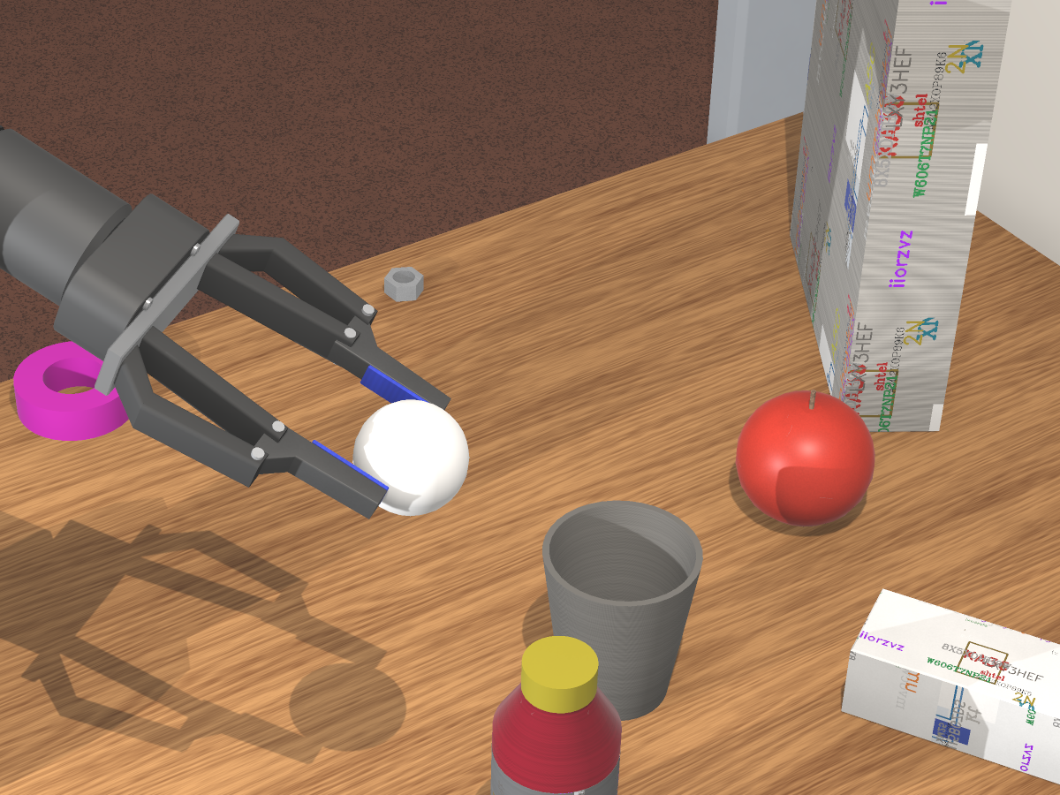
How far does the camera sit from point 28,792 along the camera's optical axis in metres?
0.991

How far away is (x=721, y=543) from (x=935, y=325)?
0.159 m

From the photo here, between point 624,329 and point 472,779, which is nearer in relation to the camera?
point 472,779

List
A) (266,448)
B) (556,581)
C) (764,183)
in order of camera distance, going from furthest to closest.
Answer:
(764,183) > (556,581) > (266,448)

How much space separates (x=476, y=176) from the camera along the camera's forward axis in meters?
2.918

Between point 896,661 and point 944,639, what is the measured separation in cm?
2.8

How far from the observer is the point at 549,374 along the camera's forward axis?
4.076ft

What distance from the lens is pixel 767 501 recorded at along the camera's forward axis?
1121mm

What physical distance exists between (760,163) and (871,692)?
1.578 ft

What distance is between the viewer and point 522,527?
1140mm

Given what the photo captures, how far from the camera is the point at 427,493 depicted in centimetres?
83.3

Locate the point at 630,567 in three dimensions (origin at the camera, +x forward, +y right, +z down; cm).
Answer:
(104.8, 4.6, 7.7)

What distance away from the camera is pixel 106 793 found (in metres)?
0.992

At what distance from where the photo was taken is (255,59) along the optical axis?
3.143m

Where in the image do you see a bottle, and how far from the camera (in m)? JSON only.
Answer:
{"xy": [556, 726], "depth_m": 0.897}

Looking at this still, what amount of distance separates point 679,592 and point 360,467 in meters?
0.203

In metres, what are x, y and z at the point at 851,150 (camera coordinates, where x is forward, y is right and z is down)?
(1.168, 0.163, -0.125)

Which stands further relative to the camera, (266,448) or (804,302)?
(804,302)
